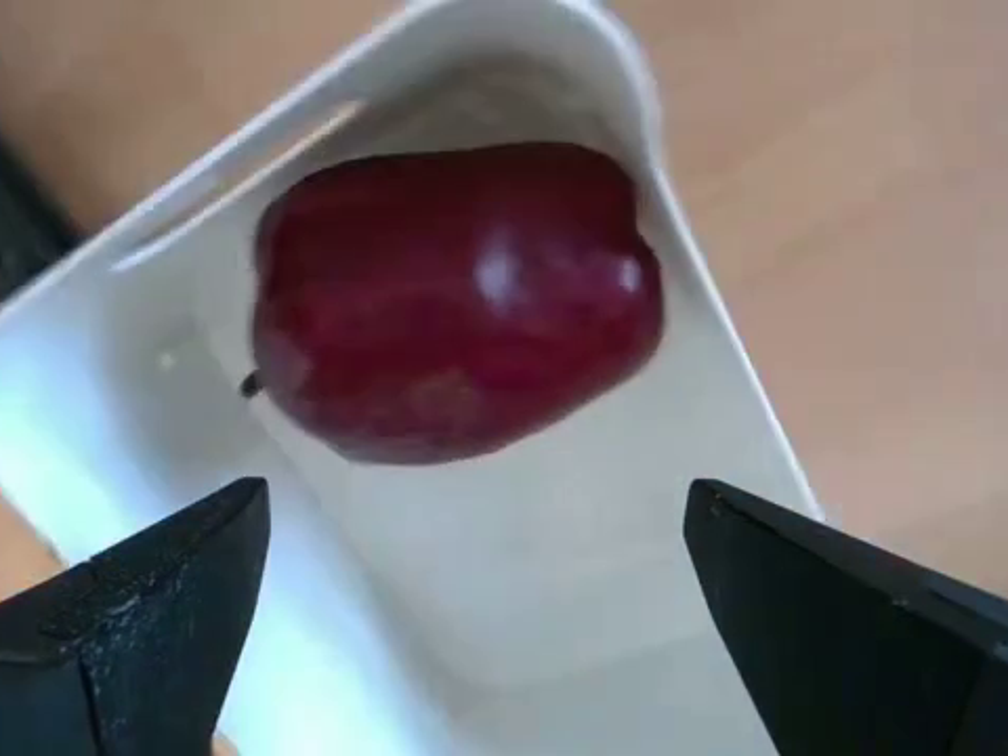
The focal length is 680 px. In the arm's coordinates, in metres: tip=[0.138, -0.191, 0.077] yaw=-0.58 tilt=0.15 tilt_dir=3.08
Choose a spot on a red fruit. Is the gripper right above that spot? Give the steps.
Red fruit: at (458, 305)
Going straight down, the gripper lands at: (480, 440)
Gap right in the picture ~ -0.005 m
Gap up in the picture ~ 0.028 m
Picture right, in the arm's axes = (cos(yaw), sin(yaw)) = (cos(-0.58), sin(-0.58)) = (0.836, -0.548)
Picture up, in the arm's axes = (-sin(yaw), cos(yaw)) = (0.548, 0.836)
Move = gap right * picture right + gap up * picture up = -0.005 * (0.836, -0.548) + 0.028 * (0.548, 0.836) = (0.011, 0.026) m
New position = tip + move = (0.138, -0.191) + (0.011, 0.026) = (0.149, -0.165) m
Length of the move = sqrt(0.011**2 + 0.026**2) = 0.028 m
Lined up (within 0.02 m)? 0.028 >= 0.02, so no
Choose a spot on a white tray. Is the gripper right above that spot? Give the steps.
White tray: at (481, 626)
Going straight down, the gripper lands at: (480, 440)
Gap right in the picture ~ 0.001 m
Gap up in the picture ~ -0.107 m
Picture right, in the arm's axes = (cos(yaw), sin(yaw)) = (cos(-0.58), sin(-0.58)) = (0.836, -0.548)
Picture up, in the arm's axes = (-sin(yaw), cos(yaw)) = (0.548, 0.836)
Move = gap right * picture right + gap up * picture up = 0.001 * (0.836, -0.548) + (-0.107) * (0.548, 0.836) = (-0.058, -0.090) m
New position = tip + move = (0.138, -0.191) + (-0.058, -0.090) = (0.080, -0.281) m
Length of the move = sqrt((-0.058)**2 + (-0.090)**2) = 0.107 m
Lined up (within 0.02 m)? 0.107 >= 0.02, so no
